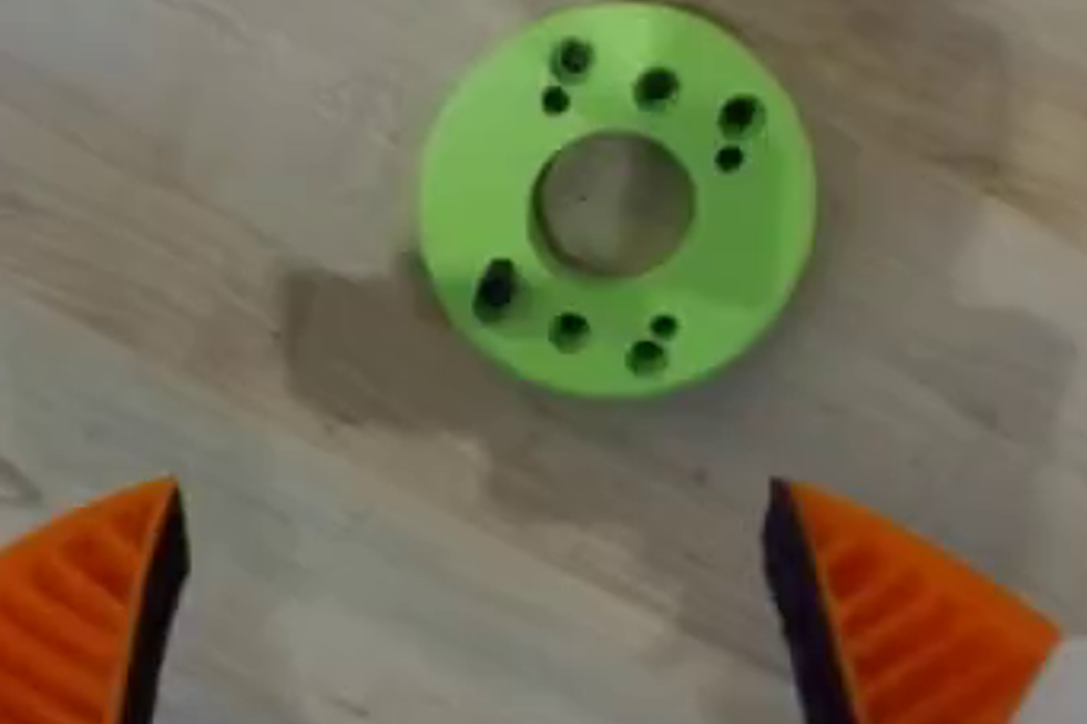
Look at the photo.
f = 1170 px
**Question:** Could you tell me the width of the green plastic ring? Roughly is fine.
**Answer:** 87 mm

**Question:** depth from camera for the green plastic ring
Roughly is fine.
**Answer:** 251 mm

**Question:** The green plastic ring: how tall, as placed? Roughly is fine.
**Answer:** 21 mm

